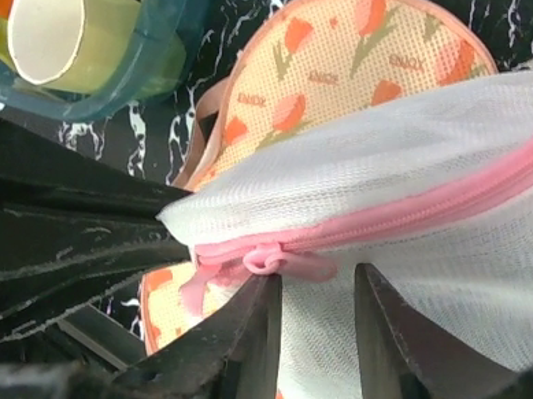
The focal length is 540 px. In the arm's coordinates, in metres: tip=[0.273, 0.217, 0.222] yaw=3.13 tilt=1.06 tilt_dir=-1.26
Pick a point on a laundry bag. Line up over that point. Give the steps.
Laundry bag: at (472, 188)
Going straight down, the gripper lands at: (316, 271)
Gap right in the image ~ 0.040 m
Gap up in the image ~ 0.021 m
Image right, in the arm's axes = (cos(yaw), sin(yaw)) = (cos(3.13), sin(3.13)) = (-1.000, 0.012)
Image up, in the arm's axes = (-sin(yaw), cos(yaw)) = (-0.012, -1.000)
Move = gap right * image right + gap up * image up = 0.040 * (-1.000, 0.012) + 0.021 * (-0.012, -1.000) = (-0.040, -0.021) m
Goal = tip + move = (0.273, 0.217) + (-0.040, -0.021) = (0.233, 0.196) m
Length of the move = sqrt((-0.040)**2 + (-0.021)**2) = 0.045 m
Lined up before moving (within 0.02 m)? 0.045 >= 0.02, so no
